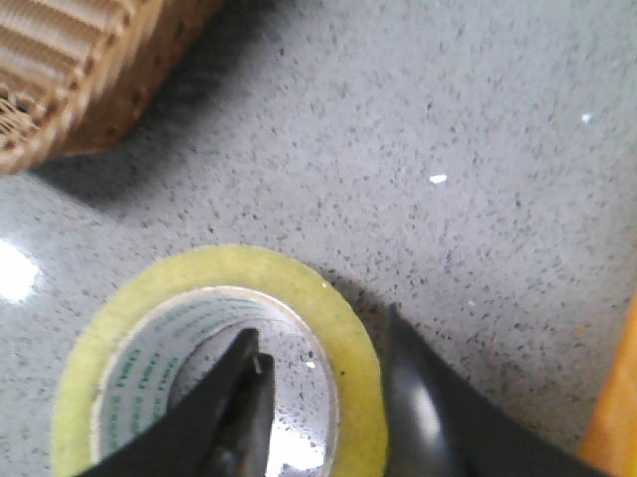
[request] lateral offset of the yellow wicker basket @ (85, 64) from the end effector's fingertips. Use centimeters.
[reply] Left: 8.9 centimeters.
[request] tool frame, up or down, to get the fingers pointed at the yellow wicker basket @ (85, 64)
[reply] Up.
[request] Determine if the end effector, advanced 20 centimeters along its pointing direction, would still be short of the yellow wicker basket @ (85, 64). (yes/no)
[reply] No.
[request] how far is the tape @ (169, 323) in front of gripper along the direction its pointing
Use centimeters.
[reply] About 5.5 centimeters.
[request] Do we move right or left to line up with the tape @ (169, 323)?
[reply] Left.
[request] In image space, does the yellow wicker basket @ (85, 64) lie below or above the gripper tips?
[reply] Above.
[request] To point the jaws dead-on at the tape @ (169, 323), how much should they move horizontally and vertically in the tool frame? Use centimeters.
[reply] Left: 5.6 centimeters; down: 2.4 centimeters.
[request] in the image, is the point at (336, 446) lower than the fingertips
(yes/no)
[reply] Yes.
